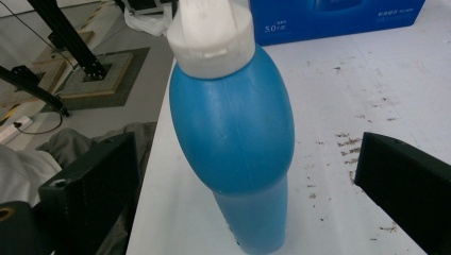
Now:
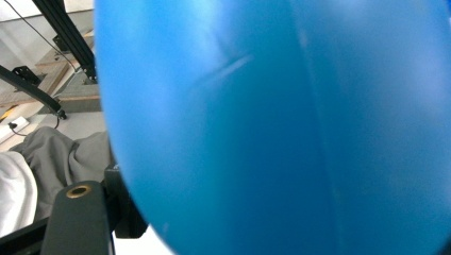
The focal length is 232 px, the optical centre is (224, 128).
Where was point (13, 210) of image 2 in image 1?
hidden
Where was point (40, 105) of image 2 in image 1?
[43, 104]
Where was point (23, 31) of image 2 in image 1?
[16, 28]
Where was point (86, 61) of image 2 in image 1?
[84, 58]
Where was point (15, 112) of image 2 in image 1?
[18, 111]
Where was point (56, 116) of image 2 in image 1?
[59, 114]
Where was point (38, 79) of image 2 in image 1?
[37, 77]
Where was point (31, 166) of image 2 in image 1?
[59, 162]
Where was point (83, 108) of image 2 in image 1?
[84, 105]
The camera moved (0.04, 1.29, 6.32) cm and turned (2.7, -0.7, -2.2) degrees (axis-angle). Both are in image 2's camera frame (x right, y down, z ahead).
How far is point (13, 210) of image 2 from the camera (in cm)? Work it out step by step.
Match in image 1: hidden, so can't triangulate
Depth by eye ≈ 29.7 cm
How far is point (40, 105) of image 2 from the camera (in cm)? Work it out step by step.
Match in image 1: (43, 104)
Lens distortion: small
Corrected for the turn = (43, 104) rotated by (-2.7, 0.7, 2.2) degrees = (49, 108)
Shift in x = 49 − 40 = 9 px, too small to triangulate
Depth by eye ≈ 143.8 cm
